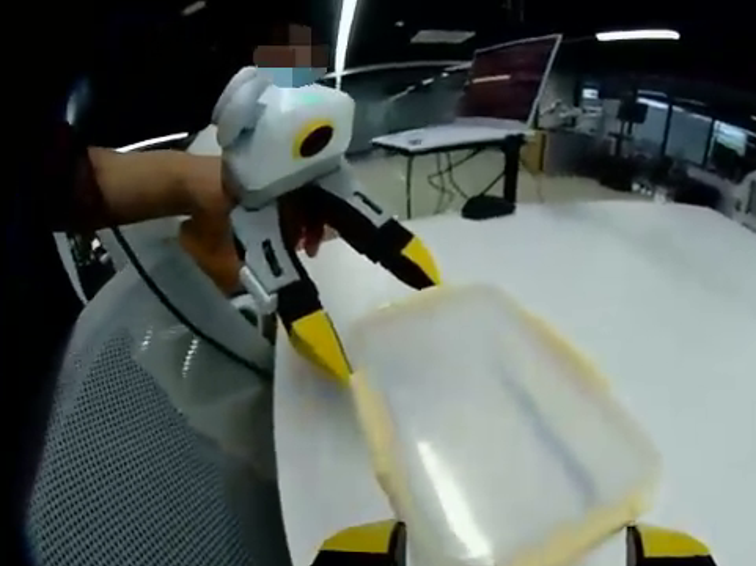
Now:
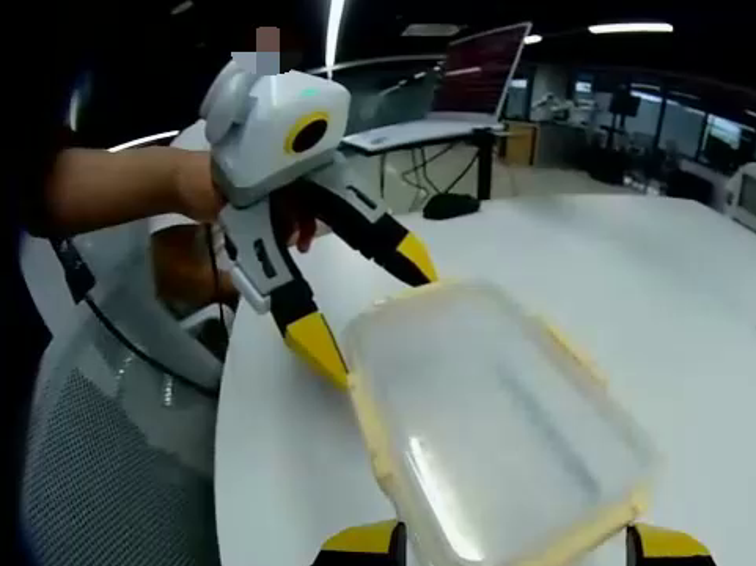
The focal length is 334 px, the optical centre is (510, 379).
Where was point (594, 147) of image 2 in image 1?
[603, 153]
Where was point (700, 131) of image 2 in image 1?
[706, 137]
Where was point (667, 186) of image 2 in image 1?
[674, 192]
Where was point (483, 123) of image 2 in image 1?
[515, 129]
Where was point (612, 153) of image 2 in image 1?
[620, 160]
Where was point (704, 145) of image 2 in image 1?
[711, 151]
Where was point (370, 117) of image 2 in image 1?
[379, 122]
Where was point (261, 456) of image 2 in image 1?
[329, 432]
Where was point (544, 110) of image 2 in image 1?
[552, 117]
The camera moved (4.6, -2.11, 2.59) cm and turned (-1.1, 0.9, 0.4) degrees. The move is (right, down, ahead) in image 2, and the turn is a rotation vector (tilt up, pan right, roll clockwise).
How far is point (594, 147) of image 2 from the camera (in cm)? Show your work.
In image 1: (603, 153)
Lens distortion: too large to triangulate
Depth by eye: about 392.0 cm
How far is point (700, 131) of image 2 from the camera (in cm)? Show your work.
In image 1: (706, 137)
Lens distortion: too large to triangulate
Depth by eye: about 278.8 cm
